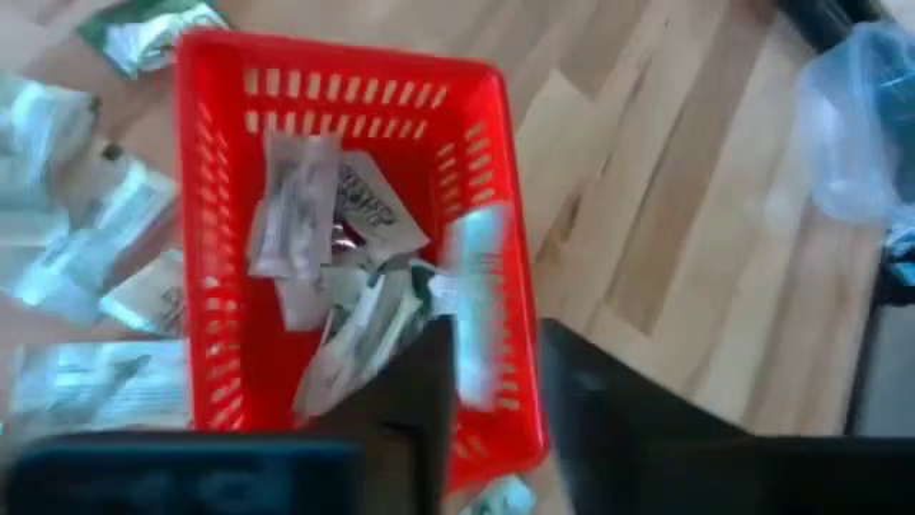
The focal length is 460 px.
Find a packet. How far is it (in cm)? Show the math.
Pixel: (369, 206)
Edges: (342, 166), (402, 252)
Size in pixels = sqrt((402 - 342)^2 + (252 - 166)^2) = 105 px
Actual size ≈ 4.4 cm
Depth = focal length * actual size / size in pixels = 460 * 4.4 / 105 = 19.3 cm
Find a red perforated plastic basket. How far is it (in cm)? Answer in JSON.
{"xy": [415, 108], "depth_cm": 19.2}
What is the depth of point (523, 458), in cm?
16.3
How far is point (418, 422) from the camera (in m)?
0.061
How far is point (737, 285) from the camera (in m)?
0.304
